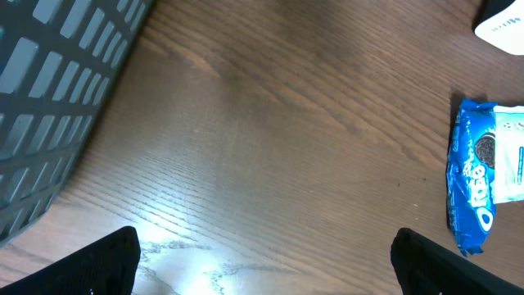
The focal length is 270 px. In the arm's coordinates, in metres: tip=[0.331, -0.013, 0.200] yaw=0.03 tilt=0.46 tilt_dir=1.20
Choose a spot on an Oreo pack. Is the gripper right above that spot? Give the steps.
Oreo pack: pixel (474, 177)
Where the gripper would land: (227, 172)
Error right in the picture ≈ 0.311 m
Error up in the picture ≈ -0.009 m
Picture right, in the arm's axes = (cos(yaw), sin(yaw)) = (cos(0.03), sin(0.03)) = (1.000, 0.030)
Picture up, in the arm's axes = (-sin(yaw), cos(yaw)) = (-0.030, 1.000)
Move = error right × picture right + error up × picture up = 0.311 × (1.000, 0.030) + (-0.009) × (-0.030, 1.000) = (0.311, 0.000) m
Target = tip + move = (0.331, -0.013) + (0.311, 0.000) = (0.642, -0.013) m
Distance to move = √(0.311² + 0.000²) = 0.311 m
Lined up (within 0.02 m)? 0.311 ≥ 0.02, so no
